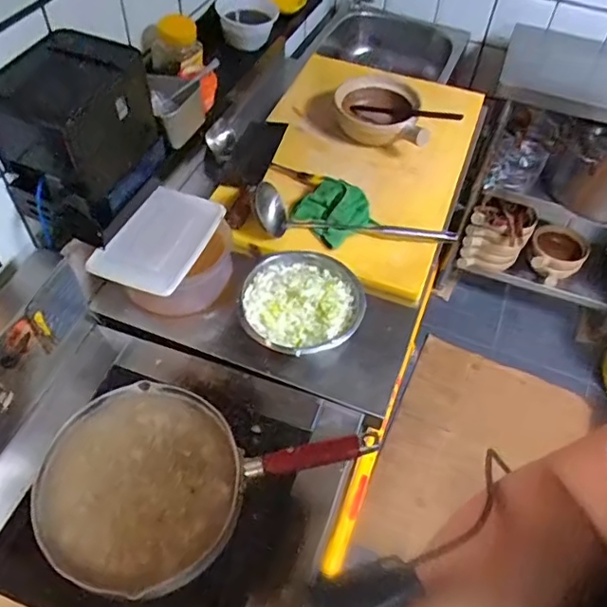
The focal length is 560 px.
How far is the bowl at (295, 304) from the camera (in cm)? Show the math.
Endpoints: (238, 304), (367, 304)
Physical span ≈ 19.2 cm
Span in pixels = 367 − 238 = 129 px
Depth = focal length × physical span ÷ span in pixels = 560 × 19.2 ÷ 129 = 83.3 cm
